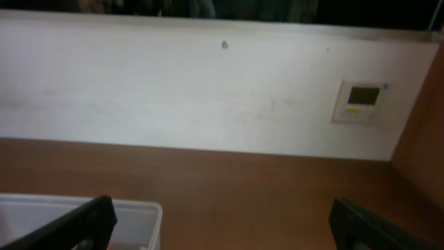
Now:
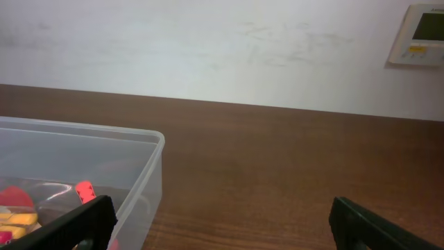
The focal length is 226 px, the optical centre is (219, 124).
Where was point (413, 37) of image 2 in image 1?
[348, 102]
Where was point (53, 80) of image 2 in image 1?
[53, 134]
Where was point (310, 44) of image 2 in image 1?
[272, 106]
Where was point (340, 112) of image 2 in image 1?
[300, 155]
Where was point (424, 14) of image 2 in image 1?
[353, 86]
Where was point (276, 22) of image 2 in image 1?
[244, 90]
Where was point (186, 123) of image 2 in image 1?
[174, 175]
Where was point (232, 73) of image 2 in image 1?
[210, 127]
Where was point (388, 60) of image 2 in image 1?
[333, 118]
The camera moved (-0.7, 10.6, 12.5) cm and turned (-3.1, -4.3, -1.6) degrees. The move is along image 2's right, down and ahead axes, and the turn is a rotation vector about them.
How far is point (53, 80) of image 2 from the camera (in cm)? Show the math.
In image 1: (53, 134)
Lens distortion: small
Without the rotation = (53, 134) rotated by (3.1, 4.3, 1.6) degrees = (78, 117)
Disparity in y = 117 - 80 = 37 px
Pixels from centre = 117 - 124 = -7 px
Depth = (focal length * move down - pixels from centre * move ahead) / disparity = (226 * 10.6 - (-7) * 12.5) / 37 = (2395.6 - (-87.5)) / 37 = 2483.1 / 37 = 67.1 cm
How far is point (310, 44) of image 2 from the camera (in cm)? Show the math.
In image 1: (272, 106)
Lens distortion: small
Without the rotation = (272, 106) rotated by (3.1, 4.3, 1.6) degrees = (291, 95)
Disparity in y = 95 - 44 = 51 px
Pixels from centre = 95 - 124 = -29 px
Depth = (focal length * move down - pixels from centre * move ahead) / disparity = (226 * 10.6 - (-29) * 12.5) / 51 = (2395.6 - (-362.5)) / 51 = 2758.1 / 51 = 54.1 cm
